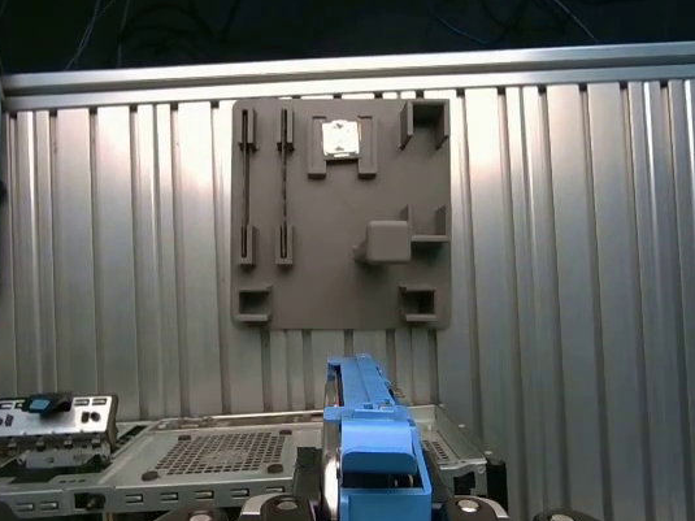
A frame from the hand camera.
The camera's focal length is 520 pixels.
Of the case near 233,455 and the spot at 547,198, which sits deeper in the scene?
The spot at 547,198.
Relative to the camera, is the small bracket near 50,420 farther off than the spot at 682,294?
Nope.
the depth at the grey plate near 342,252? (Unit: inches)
19.1 in.
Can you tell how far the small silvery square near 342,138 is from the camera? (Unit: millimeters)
479 mm.
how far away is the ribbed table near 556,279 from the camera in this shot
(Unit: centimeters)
49.8 cm.
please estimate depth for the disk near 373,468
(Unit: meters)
0.112 m.
